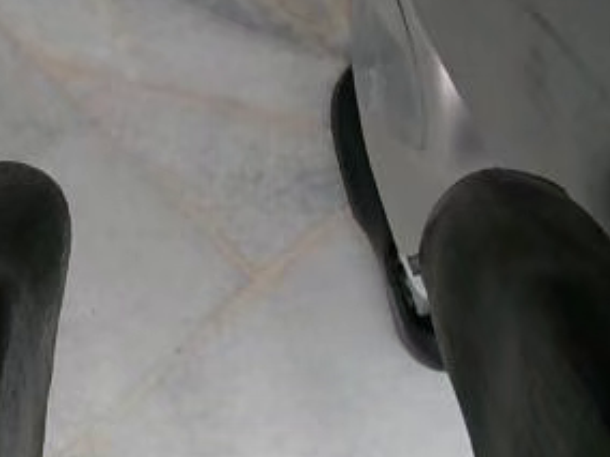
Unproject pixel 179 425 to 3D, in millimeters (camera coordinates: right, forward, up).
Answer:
(-85, 587, -133)

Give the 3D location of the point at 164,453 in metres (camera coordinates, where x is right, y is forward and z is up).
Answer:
(-0.096, 0.590, -0.153)

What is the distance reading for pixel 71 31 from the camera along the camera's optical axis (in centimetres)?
53.8

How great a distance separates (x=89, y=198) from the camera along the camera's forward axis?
21.98 inches

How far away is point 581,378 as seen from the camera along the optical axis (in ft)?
0.239

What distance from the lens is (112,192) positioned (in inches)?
21.95

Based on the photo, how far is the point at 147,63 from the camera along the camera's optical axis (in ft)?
1.778

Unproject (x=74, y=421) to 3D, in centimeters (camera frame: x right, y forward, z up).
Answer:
(-15.8, 58.6, -13.3)

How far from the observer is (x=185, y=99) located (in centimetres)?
54.6

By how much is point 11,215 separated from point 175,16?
471 mm

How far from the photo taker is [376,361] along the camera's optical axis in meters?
0.578

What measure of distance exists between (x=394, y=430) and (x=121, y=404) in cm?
18.1

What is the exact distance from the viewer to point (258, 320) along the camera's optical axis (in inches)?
22.54

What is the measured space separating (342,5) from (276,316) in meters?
0.202

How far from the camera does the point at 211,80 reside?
0.544 meters

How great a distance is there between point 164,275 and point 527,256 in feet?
1.626
